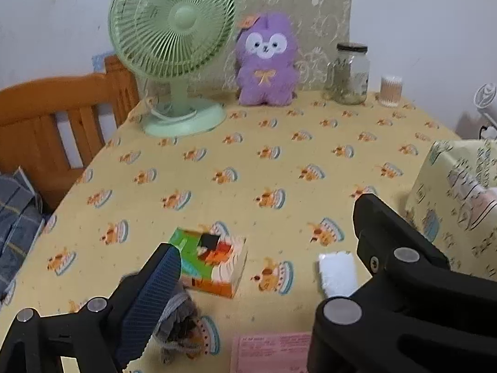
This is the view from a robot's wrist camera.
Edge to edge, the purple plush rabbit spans 132 millimetres.
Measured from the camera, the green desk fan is 344 millimetres away.
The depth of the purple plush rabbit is 582 millimetres.
